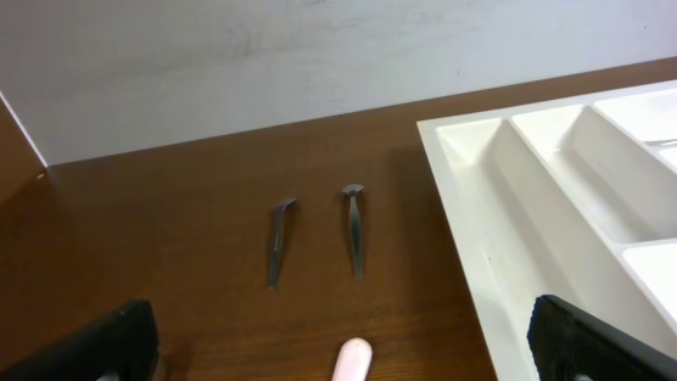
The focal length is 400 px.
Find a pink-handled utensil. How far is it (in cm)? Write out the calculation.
Pixel: (353, 359)
Edges: (337, 365), (365, 372)
Span in the image = sqrt((365 - 337)^2 + (372 - 365)^2) = 29 px
Real span ≈ 1.9 cm
Depth = focal length * real span / span in the image = 400 * 1.9 / 29 = 26.2 cm
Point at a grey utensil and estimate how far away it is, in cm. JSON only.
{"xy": [275, 252], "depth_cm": 36.9}
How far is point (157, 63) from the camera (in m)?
0.582
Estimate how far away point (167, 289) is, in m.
0.356
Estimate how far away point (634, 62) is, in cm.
57.9
